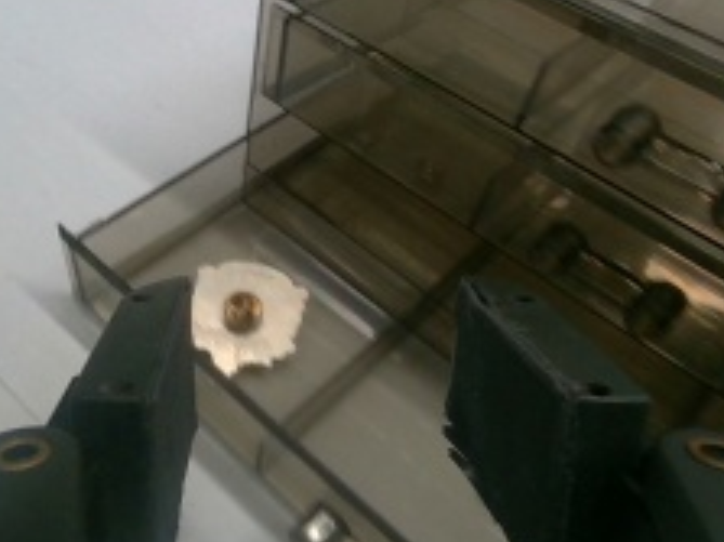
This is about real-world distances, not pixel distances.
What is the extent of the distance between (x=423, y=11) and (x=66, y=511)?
14.8 cm

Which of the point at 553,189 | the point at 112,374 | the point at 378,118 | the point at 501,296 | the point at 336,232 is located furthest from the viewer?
the point at 336,232

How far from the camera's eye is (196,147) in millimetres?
258

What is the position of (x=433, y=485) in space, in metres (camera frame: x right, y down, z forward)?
(0.018, 0.056, 0.186)

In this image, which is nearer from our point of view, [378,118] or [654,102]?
[654,102]

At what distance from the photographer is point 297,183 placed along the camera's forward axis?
249 mm

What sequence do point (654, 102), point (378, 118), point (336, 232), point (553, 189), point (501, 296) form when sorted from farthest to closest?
point (336, 232) → point (378, 118) → point (553, 189) → point (654, 102) → point (501, 296)

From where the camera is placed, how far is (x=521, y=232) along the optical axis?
0.186 meters

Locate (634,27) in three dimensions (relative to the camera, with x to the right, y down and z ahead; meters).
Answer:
(0.051, -0.046, 0.145)

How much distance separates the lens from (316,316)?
0.215m

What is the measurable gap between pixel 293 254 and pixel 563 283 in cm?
8.6

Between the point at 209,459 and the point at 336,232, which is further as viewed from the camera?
the point at 336,232

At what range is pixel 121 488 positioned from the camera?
71 millimetres

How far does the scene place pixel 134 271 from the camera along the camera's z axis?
8.38 inches

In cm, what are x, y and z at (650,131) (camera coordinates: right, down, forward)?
(5.7, -2.8, 15.2)

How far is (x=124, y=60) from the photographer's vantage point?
0.285m

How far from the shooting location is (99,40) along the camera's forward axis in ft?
0.953

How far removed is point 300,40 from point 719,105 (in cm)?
10.8

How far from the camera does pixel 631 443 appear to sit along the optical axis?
0.253ft

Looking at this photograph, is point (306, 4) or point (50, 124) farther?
point (50, 124)

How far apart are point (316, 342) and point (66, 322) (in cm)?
7.4

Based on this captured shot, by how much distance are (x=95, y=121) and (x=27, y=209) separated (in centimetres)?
5.1

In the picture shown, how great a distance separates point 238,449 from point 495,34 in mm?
117
